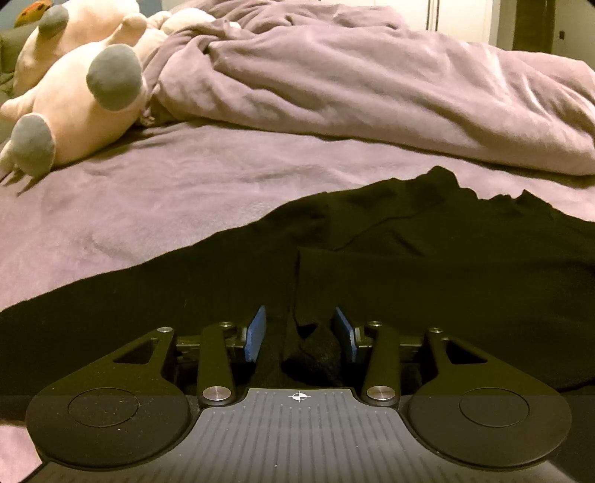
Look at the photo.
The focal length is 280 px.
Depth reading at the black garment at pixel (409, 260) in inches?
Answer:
7.1in
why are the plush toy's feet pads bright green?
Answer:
they aren't green, the pads are grey.
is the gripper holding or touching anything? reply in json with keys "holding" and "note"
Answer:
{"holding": null, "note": "the fingers are open with a fold of black cloth between them, but it's not clear if they touch it"}
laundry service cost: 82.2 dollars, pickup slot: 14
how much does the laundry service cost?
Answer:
the laundry service costs 82.2 dollars.
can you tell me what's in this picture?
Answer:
a gripper with open fingers is in front of some dark fabric on a bed with pinkish purple bedding, with soft plush toys off to the left.
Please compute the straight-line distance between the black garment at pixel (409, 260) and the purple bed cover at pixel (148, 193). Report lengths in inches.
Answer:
10.5in
